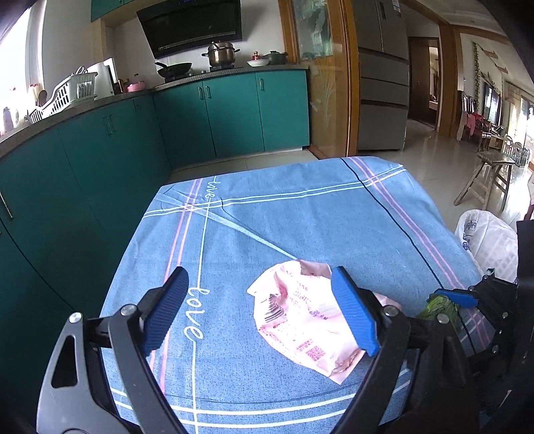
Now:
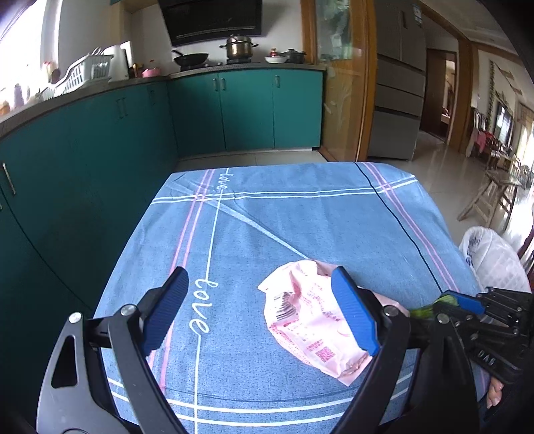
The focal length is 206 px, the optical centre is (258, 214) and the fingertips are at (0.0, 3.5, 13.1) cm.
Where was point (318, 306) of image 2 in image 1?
[305, 306]
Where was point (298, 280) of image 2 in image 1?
[284, 281]
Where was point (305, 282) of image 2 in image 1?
[291, 283]
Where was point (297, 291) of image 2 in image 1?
[284, 293]
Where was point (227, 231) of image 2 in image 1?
[216, 239]
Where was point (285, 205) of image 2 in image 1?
[272, 207]
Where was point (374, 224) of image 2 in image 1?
[363, 218]
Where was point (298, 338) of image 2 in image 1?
[288, 339]
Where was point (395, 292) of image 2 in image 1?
[389, 286]
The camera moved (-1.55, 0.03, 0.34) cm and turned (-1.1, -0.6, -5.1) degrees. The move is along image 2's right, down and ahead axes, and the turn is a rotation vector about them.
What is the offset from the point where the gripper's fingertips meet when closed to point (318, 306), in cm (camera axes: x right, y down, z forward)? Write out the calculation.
Same point in image 1: (305, 306)
Lens distortion: too large to triangulate
Depth ≈ 14.5 cm
Right of the camera ≈ 4.7 cm
Down from the camera ≈ 7.2 cm
Offset = (right, down, depth) - fingertips = (4.7, 7.2, 14.5) - (0.0, 3.5, 13.1) = (4.7, 3.7, 1.4) cm
Would closing now pinch that exact spot? no
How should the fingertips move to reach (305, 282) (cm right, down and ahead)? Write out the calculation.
Same point in image 1: (291, 283)
Lens distortion: too large to triangulate
Depth ≈ 15.8 cm
Right of the camera ≈ 3.8 cm
Down from the camera ≈ 5.6 cm
Offset = (right, down, depth) - fingertips = (3.8, 5.6, 15.8) - (0.0, 3.5, 13.1) = (3.8, 2.1, 2.7) cm
Would closing now pinch that exact spot? no
